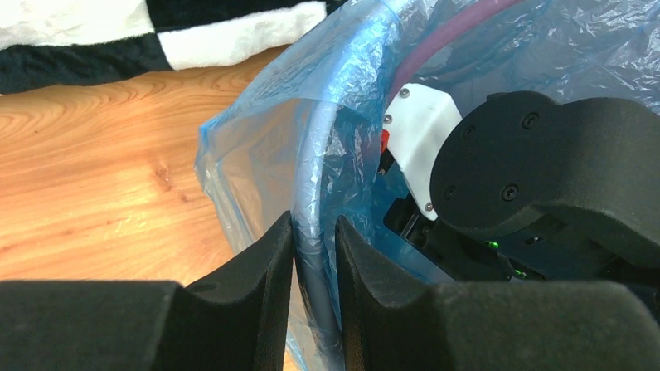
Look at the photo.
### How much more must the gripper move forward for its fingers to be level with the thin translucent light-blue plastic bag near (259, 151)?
2.8 centimeters

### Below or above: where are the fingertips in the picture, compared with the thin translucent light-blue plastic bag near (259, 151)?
below

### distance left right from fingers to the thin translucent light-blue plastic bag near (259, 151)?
2.4 centimeters left

